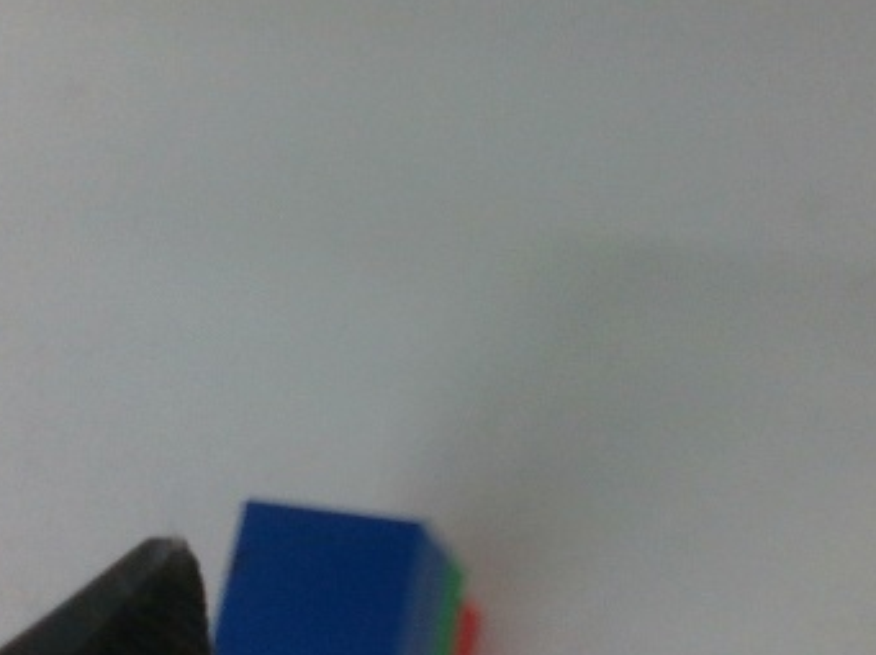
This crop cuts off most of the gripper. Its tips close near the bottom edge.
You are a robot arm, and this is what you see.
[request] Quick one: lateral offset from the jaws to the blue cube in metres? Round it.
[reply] Left: 0.05 meters.
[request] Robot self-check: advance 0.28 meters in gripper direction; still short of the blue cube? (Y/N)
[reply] N.
